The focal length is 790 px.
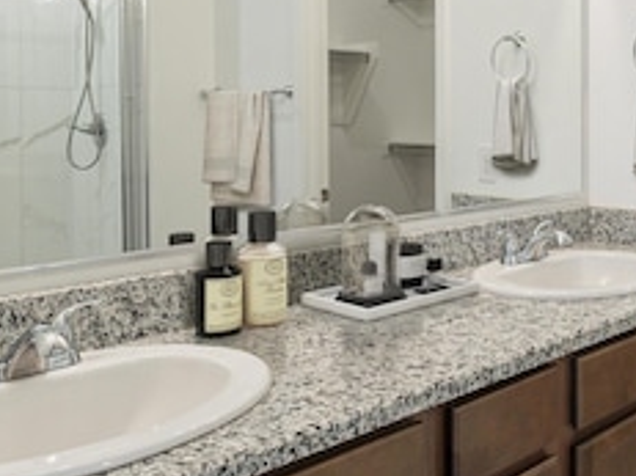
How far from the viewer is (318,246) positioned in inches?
65.7

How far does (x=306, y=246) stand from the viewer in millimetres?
1660

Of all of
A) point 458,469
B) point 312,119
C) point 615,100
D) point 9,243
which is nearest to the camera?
point 458,469

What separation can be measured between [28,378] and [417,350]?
52cm

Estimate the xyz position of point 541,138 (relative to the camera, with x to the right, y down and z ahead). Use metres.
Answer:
(0.59, -0.26, 2.05)

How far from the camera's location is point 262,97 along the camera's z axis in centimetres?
162

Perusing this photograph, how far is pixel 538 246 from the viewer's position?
189cm

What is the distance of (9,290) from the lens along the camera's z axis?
1381 mm

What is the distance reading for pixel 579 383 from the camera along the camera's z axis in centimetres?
134

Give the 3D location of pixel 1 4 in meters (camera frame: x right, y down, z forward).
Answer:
(-0.47, -0.37, 1.37)

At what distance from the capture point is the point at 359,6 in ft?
5.77

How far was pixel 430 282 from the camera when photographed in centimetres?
162

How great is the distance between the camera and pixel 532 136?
2.04 m

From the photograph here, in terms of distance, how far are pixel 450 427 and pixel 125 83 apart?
2.65 ft

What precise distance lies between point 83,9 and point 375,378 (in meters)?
0.79

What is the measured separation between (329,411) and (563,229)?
3.87 ft

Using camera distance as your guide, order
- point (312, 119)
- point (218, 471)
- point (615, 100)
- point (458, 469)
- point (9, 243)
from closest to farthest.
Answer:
point (218, 471)
point (458, 469)
point (9, 243)
point (312, 119)
point (615, 100)

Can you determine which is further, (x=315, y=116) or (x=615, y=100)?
(x=615, y=100)

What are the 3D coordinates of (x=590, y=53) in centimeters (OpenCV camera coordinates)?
(75, -51, 207)

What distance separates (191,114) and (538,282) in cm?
86

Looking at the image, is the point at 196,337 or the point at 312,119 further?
the point at 312,119

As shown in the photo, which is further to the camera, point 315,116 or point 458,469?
point 315,116

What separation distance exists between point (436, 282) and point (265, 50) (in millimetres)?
571
